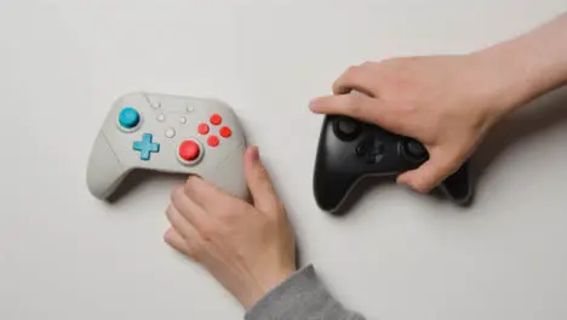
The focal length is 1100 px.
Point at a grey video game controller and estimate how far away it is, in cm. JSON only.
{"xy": [169, 142], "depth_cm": 100.8}
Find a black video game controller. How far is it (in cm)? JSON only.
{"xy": [371, 159], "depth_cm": 100.8}
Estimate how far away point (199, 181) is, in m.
1.01
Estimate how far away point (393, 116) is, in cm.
99.2
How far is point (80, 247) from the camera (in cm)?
103.2
